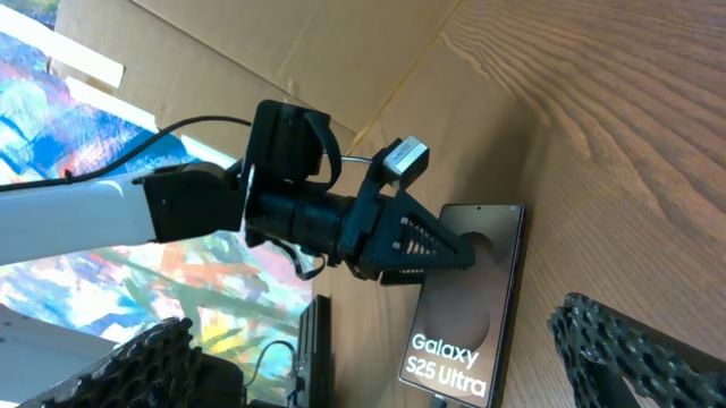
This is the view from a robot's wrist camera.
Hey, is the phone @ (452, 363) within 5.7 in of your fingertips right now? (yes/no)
No
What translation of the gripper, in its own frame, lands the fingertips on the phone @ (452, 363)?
2.8 in right, 6.5 in down and 5.5 in forward
